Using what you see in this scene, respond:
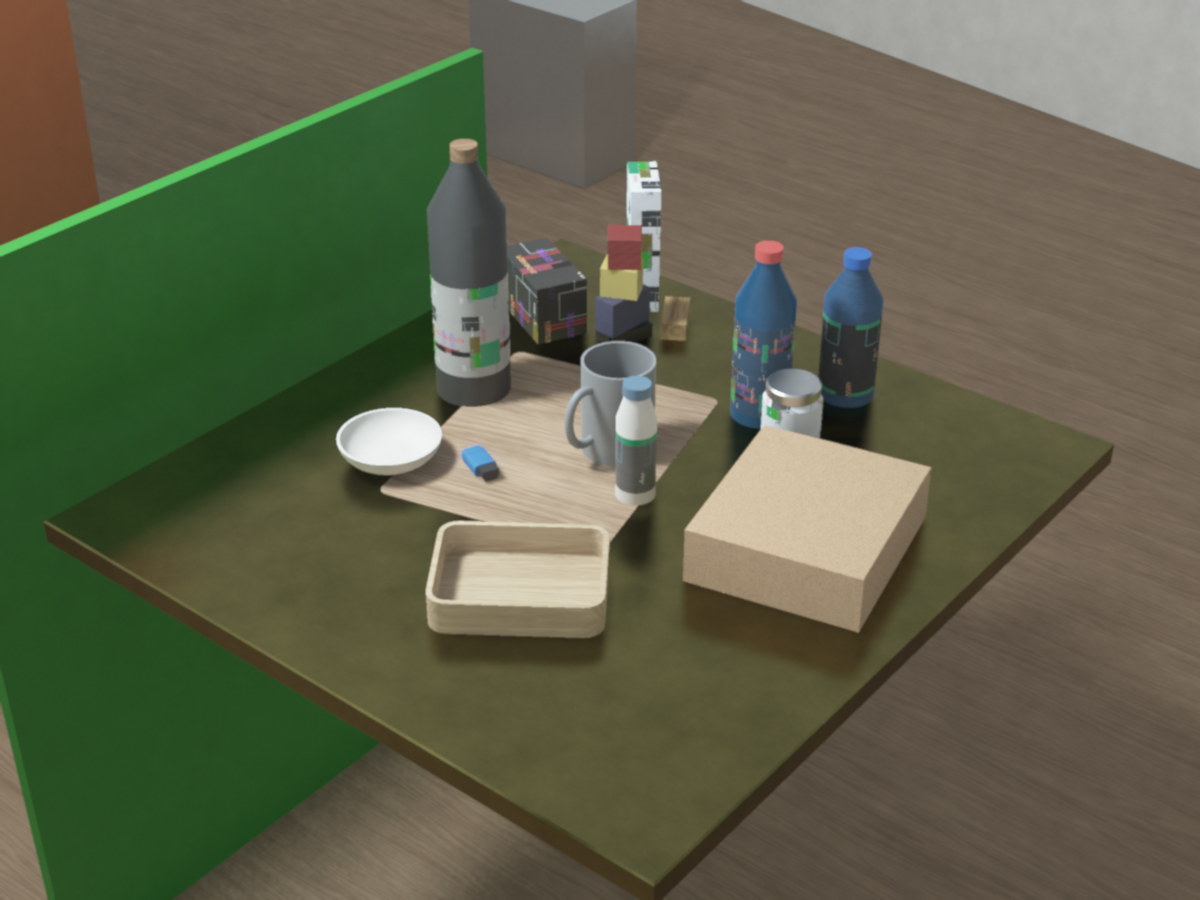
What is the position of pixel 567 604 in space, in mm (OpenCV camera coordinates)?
(-31, 149, 1742)

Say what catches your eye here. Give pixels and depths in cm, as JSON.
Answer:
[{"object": "box", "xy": [807, 527], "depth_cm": 180.0}]

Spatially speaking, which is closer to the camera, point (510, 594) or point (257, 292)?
point (510, 594)

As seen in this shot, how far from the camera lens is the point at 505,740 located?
1636mm

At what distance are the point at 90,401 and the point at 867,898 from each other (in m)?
1.27

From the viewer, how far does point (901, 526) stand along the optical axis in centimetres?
182.6

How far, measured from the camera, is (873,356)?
2086 millimetres

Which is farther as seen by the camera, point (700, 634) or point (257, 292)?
point (257, 292)

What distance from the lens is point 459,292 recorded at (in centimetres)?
202.7

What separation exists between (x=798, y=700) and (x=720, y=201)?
2880mm

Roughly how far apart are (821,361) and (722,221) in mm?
2280

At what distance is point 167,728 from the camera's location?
2.41 metres

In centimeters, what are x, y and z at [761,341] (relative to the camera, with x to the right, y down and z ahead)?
(18.0, -12.1, 201.0)

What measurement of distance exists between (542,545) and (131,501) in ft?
1.50

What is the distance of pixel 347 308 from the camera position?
239.9 cm

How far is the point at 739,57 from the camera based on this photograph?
5232mm

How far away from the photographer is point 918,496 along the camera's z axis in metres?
1.87

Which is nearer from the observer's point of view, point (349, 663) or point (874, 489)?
point (349, 663)
